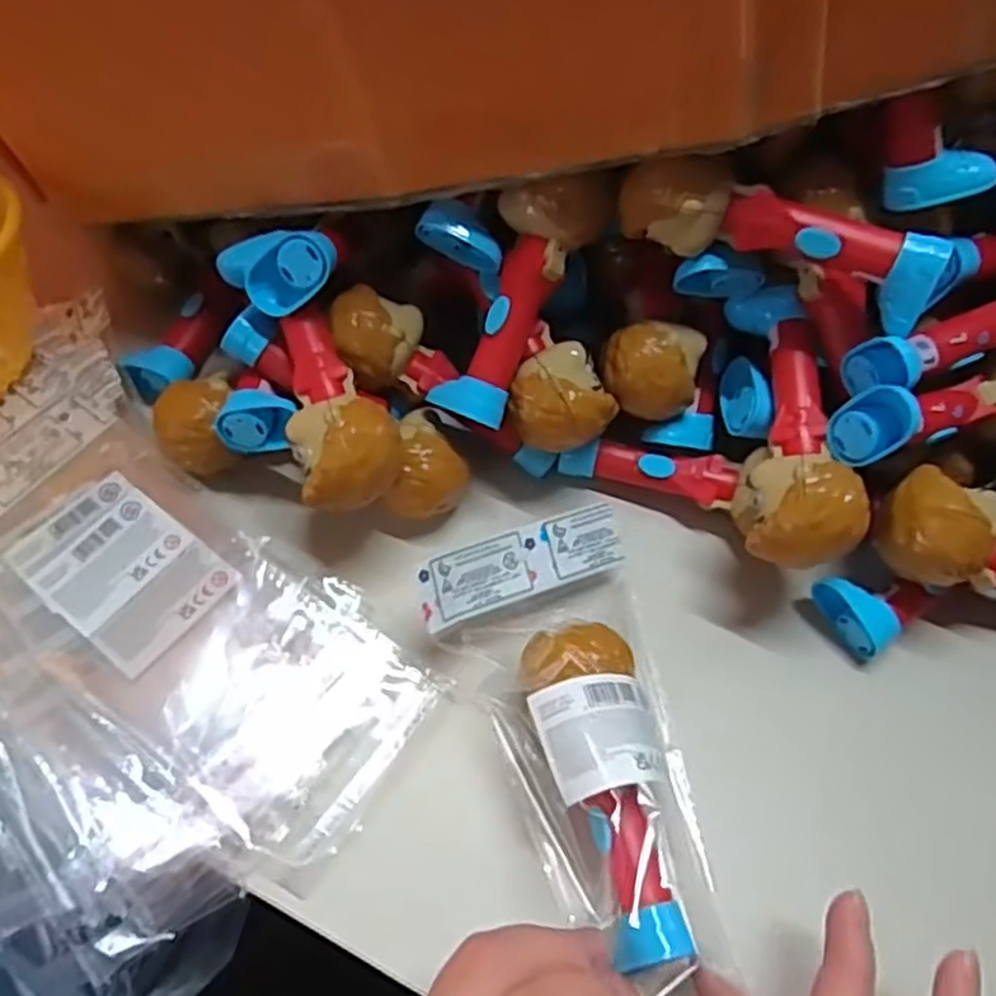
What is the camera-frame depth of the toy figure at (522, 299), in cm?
34.2
